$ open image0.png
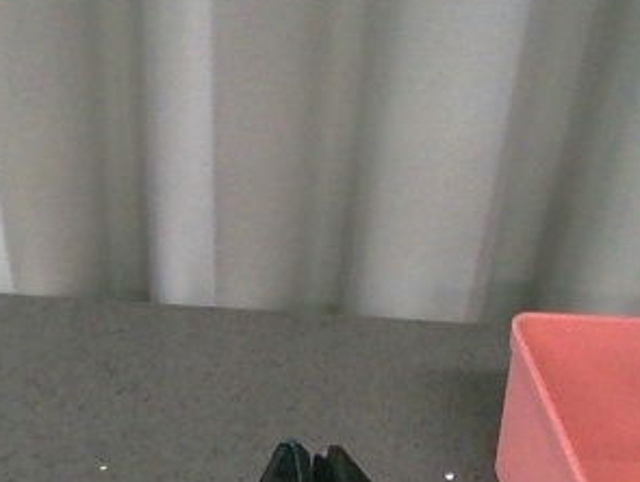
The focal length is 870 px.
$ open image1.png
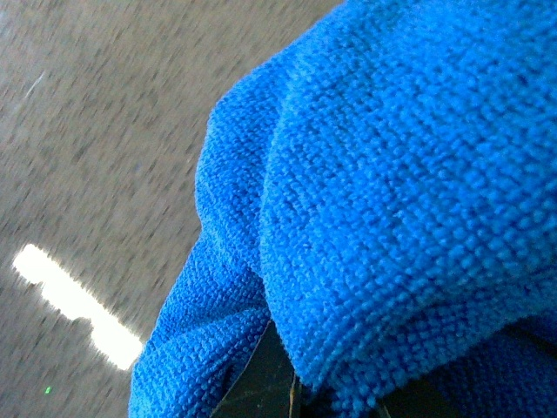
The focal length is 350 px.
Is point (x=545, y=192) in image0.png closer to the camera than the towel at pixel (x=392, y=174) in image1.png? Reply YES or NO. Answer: NO
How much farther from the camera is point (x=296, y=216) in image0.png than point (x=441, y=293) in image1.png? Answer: 23.3in
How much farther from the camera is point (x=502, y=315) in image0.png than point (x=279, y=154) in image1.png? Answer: 25.3in
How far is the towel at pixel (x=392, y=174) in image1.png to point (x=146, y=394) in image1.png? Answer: 2.8in
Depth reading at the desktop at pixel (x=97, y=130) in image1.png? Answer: 6.4in
